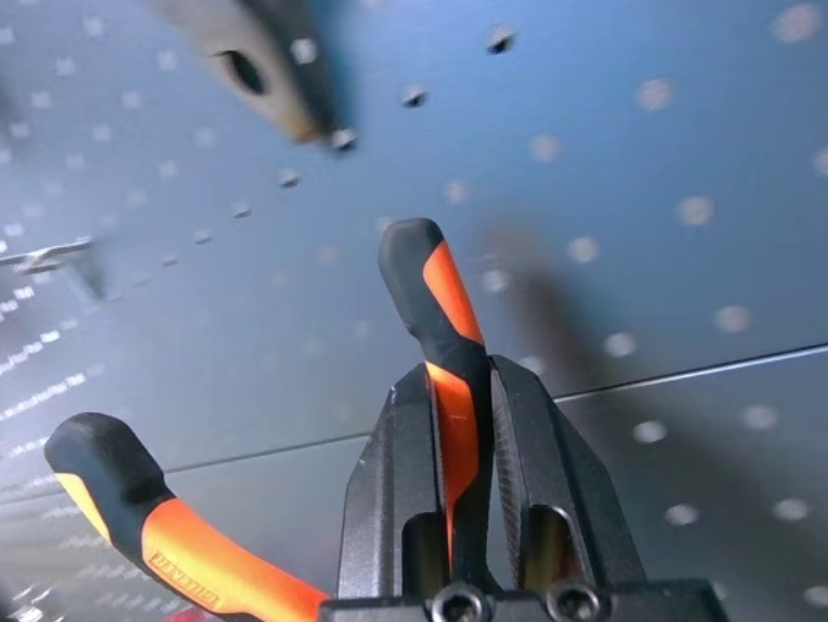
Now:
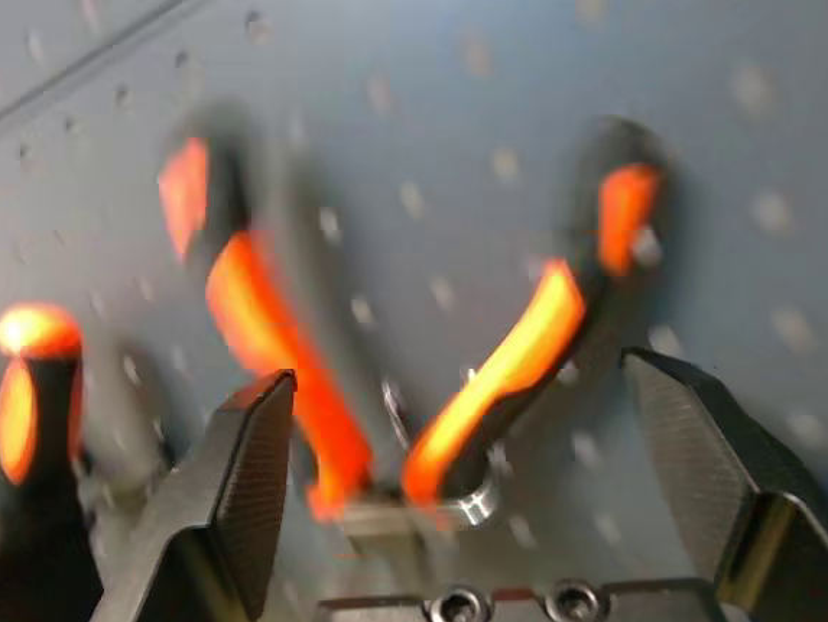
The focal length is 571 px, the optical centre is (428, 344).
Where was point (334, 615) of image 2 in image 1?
on the gripper
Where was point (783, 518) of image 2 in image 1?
on the gripper
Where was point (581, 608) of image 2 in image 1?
on the gripper
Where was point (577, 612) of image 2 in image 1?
on the gripper
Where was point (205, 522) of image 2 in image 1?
on the gripper
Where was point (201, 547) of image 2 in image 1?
on the gripper
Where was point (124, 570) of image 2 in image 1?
on the gripper
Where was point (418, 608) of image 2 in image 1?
on the gripper
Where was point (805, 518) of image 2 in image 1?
on the gripper
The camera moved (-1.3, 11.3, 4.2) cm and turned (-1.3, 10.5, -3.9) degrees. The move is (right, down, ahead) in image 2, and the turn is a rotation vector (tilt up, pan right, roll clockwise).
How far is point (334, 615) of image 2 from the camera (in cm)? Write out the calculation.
In image 1: it moves with the camera, so can't triangulate
Depth ≈ 6.6 cm
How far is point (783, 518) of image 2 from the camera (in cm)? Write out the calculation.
In image 1: it moves with the camera, so can't triangulate
Depth ≈ 7.9 cm
